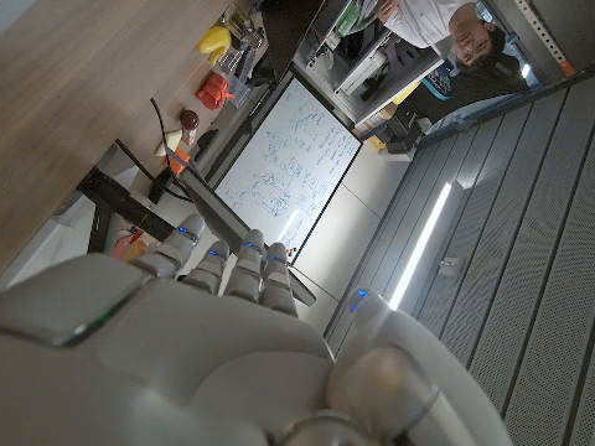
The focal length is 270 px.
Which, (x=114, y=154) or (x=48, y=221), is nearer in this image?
(x=48, y=221)

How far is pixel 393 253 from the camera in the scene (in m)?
2.272

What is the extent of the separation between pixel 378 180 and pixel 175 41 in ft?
8.025

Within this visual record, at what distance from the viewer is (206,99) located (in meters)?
0.815

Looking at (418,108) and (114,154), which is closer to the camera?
(114,154)

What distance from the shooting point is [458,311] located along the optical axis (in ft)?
5.132

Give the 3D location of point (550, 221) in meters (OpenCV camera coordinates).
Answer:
(1.284, -0.008, 1.416)

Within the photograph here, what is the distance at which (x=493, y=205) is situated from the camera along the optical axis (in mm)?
1745

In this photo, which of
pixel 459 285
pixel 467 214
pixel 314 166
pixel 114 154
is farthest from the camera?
pixel 314 166

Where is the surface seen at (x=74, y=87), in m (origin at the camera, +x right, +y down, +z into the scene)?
(-0.231, -0.130, 0.284)

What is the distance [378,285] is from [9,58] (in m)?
2.249

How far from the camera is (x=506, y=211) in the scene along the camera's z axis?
165.6cm

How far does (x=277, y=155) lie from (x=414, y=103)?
1205 millimetres

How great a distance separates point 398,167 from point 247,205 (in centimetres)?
160.0

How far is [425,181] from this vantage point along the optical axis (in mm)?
2432

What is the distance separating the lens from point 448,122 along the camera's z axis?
2463mm

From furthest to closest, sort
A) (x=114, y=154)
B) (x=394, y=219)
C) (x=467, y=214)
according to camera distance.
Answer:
(x=394, y=219) → (x=467, y=214) → (x=114, y=154)

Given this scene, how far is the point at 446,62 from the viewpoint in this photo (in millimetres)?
1736

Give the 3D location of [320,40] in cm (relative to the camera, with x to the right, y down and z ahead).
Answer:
(16.2, -121.2, 200.5)

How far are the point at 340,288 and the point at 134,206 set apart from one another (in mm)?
2228

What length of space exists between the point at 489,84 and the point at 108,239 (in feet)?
7.495

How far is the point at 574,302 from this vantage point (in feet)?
3.800

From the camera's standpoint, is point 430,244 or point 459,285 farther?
point 430,244
